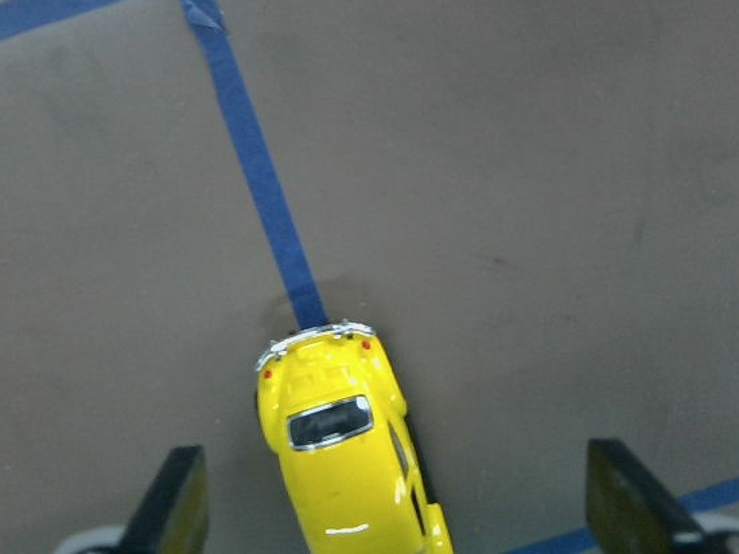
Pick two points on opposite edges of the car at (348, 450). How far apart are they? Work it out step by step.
Actual span: about 4.3 cm
Endpoints: (281, 473), (409, 431)
Span in the image = sqrt((409 - 281)^2 + (473 - 431)^2) = 135 px
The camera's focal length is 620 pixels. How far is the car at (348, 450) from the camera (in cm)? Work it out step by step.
Depth = focal length * actual span / span in the image = 620 * 4.3 / 135 = 19.7 cm
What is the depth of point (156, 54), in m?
0.198
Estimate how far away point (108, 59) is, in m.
0.198
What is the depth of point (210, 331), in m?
0.215
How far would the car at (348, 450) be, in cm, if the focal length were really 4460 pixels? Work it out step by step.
Depth = focal length * actual span / span in the image = 4460 * 4.3 / 135 = 142.1 cm
